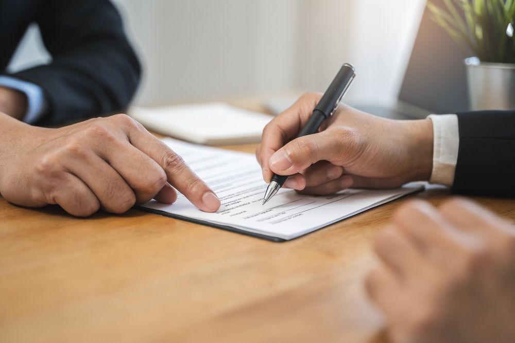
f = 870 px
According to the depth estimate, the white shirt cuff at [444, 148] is seventy-two centimetres from the camera.
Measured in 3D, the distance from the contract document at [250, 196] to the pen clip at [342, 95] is twelve centimetres.
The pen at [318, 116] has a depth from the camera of seventy-one centimetres.
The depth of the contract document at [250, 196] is sixty-eight centimetres.
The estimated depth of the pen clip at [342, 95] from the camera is seventy-three centimetres.
